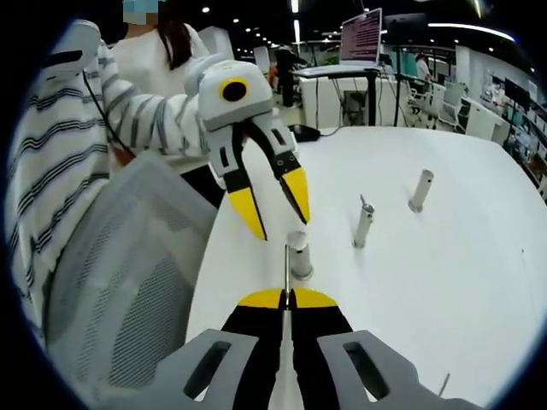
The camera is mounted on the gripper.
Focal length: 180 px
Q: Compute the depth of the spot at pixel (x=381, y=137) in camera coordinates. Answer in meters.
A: ~0.392 meters
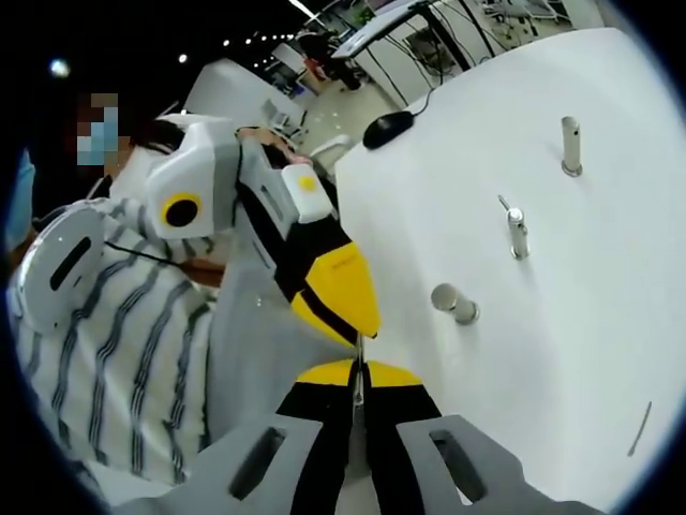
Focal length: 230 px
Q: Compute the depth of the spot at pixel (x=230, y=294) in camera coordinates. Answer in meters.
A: ~0.243 meters
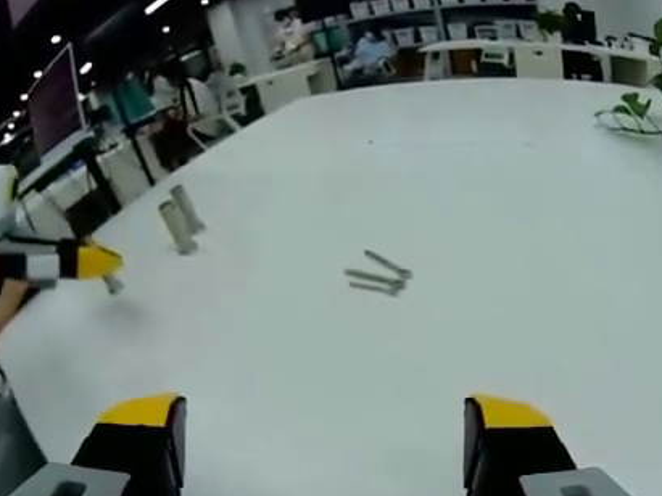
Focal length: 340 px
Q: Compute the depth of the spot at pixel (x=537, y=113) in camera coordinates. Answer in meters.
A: ~0.518 meters
